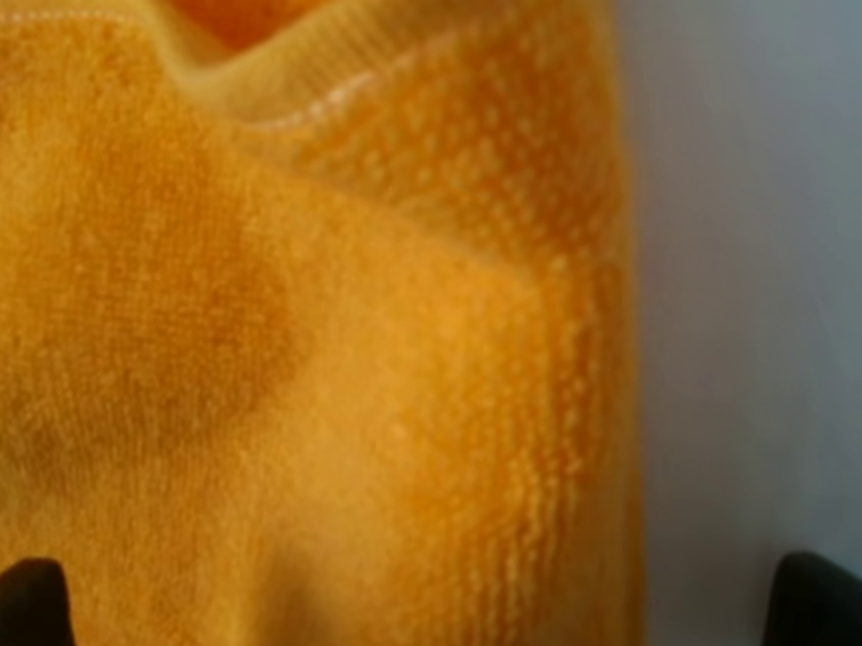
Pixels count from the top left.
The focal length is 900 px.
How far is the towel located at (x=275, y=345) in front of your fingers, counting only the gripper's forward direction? About 20 millimetres, forward only.
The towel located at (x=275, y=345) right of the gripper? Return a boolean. false
